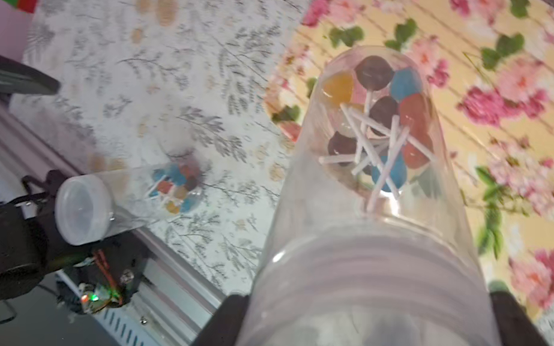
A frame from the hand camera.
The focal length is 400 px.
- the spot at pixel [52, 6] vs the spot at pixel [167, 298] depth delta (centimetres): 9
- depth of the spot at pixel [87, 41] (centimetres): 58
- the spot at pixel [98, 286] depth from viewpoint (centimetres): 56
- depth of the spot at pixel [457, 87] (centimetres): 31
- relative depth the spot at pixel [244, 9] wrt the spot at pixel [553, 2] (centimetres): 17
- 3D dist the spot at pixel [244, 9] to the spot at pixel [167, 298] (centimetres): 32
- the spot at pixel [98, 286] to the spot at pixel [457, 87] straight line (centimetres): 47
